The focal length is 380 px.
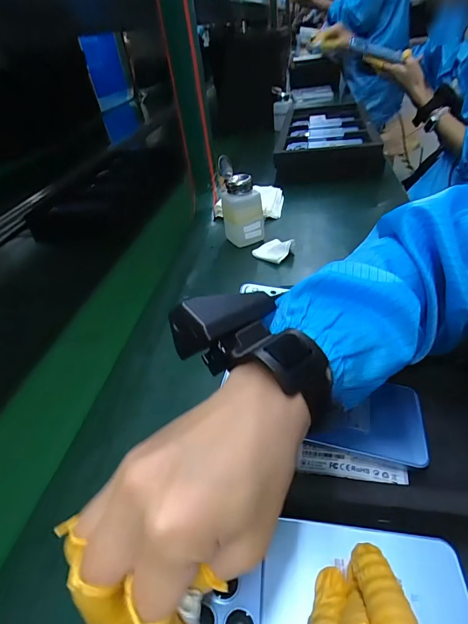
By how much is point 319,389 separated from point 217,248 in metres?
0.43

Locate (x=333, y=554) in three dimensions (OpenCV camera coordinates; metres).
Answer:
(0.060, 0.145, 0.224)

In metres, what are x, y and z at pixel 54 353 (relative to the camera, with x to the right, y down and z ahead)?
(-0.217, 0.050, 0.454)

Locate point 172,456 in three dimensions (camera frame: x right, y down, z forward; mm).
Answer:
(-26, 62, 162)

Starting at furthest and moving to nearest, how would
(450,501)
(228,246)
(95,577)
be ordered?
(228,246), (450,501), (95,577)

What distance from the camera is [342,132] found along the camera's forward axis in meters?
0.85

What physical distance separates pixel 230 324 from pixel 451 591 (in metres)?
0.20

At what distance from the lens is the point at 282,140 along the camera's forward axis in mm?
1193

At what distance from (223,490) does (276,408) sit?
0.163 ft

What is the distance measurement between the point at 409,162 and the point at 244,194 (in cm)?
140.0

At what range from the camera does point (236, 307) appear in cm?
23.6

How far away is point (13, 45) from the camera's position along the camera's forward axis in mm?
1186

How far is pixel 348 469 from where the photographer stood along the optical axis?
0.922ft

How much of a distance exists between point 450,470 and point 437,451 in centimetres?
1.4

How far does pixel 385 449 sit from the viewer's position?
27.6 centimetres

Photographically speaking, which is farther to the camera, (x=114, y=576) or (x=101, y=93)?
(x=101, y=93)

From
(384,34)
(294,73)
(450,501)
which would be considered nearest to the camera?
(450,501)

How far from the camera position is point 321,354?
0.686 feet

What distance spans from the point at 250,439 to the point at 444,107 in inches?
35.70

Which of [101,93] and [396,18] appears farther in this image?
[101,93]

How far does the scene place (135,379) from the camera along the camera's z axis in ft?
1.30

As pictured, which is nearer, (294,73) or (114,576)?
(114,576)

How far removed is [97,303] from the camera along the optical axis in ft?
1.52
